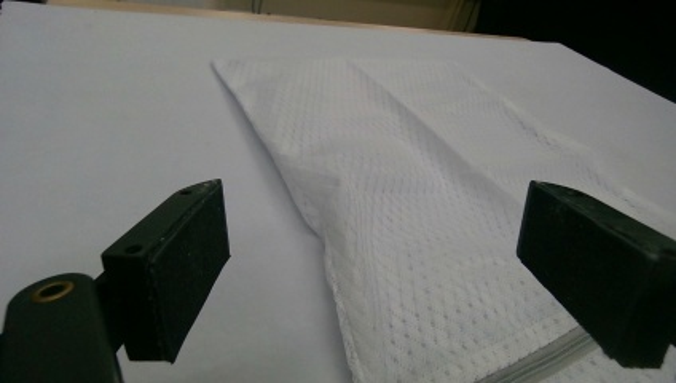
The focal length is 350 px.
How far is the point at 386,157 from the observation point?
0.867ft

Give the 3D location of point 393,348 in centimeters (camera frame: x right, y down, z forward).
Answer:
(2.5, 7.2, 15.9)

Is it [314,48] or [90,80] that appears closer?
[90,80]

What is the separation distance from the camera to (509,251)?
22.0 cm

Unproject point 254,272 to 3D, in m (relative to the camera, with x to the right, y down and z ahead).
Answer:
(-0.042, 0.040, 0.174)

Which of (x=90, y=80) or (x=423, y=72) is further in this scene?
(x=423, y=72)

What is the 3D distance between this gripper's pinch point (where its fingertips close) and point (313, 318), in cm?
8.0

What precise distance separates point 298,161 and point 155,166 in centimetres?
9.0

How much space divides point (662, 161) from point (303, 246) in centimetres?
39.7

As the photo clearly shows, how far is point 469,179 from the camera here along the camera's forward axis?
0.265 m

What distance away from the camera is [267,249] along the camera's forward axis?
0.608ft

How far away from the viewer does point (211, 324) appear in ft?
0.497

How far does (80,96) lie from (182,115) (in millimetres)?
72

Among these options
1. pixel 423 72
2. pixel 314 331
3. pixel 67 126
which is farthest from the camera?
pixel 423 72

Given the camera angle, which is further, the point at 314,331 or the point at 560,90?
the point at 560,90

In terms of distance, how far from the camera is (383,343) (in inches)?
6.30

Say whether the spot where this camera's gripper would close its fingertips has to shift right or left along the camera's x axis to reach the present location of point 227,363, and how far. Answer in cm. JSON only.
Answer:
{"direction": "left", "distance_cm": 5.6}

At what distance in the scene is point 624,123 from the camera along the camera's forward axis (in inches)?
16.20

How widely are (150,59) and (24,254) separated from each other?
204 mm

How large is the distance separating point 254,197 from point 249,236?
30 millimetres

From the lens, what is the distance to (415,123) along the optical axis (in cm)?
30.8

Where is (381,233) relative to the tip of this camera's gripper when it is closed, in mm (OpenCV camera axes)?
(16, 23, 97)

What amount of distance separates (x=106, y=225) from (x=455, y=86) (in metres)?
0.351

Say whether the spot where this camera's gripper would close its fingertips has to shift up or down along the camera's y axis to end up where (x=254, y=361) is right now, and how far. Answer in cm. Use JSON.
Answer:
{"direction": "down", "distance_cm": 6.9}

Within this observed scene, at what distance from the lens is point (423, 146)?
0.934 feet

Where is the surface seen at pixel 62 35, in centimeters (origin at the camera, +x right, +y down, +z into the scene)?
(-24.1, -13.7, 30.1)

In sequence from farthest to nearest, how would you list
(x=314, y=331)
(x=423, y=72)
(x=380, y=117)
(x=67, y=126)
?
(x=423, y=72), (x=380, y=117), (x=67, y=126), (x=314, y=331)
